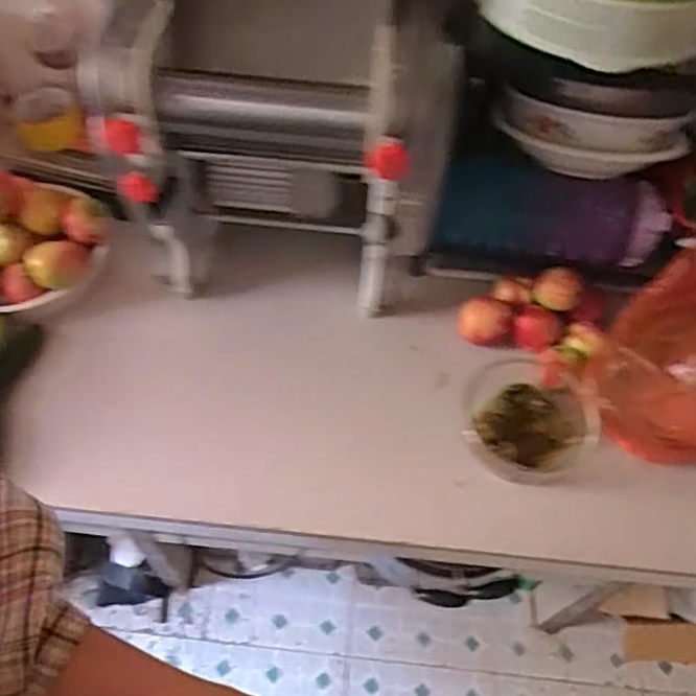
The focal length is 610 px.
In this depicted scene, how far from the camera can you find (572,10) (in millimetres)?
562

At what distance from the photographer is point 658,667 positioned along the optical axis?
1266mm

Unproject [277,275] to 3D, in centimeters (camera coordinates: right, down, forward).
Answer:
(-9.3, -9.5, 80.4)

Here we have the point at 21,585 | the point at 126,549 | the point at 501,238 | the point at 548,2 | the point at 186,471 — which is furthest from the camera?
the point at 126,549

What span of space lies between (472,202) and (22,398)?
1.871ft

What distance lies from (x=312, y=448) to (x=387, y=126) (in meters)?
0.382

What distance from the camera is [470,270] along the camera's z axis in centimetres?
81.0

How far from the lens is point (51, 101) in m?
0.879

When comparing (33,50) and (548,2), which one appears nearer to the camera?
(548,2)

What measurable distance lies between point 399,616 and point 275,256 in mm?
868

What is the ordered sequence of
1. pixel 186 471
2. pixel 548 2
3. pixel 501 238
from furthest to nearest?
pixel 501 238 → pixel 186 471 → pixel 548 2

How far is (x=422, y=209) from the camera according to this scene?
1.986 ft

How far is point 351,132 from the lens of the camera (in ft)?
1.861

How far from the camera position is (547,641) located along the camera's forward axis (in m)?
1.284

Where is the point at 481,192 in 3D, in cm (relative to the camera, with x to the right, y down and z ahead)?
(16.5, -19.3, 75.9)

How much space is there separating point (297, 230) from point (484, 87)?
283 mm

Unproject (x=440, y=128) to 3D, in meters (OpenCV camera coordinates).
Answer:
(0.090, -0.214, 0.595)

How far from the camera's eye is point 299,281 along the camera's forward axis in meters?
0.804

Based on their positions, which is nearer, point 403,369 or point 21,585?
point 21,585

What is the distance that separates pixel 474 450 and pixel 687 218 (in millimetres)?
379

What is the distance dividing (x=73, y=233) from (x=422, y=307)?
45.5 centimetres

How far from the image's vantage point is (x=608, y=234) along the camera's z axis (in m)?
0.746
